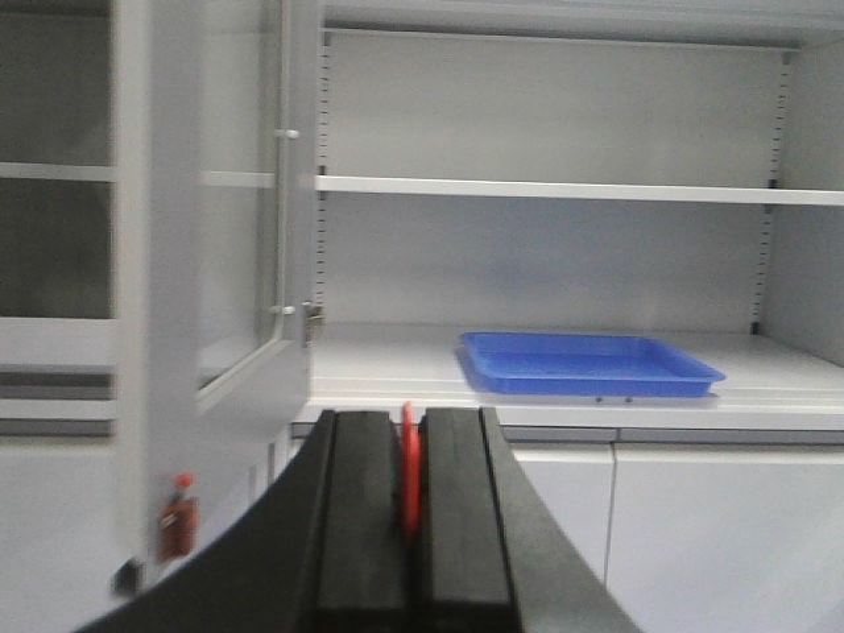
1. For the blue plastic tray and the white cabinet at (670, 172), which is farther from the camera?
white cabinet
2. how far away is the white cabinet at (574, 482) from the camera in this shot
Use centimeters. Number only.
84.9
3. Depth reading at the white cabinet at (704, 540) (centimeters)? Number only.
86.7
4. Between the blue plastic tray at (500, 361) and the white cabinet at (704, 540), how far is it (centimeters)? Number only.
35.8
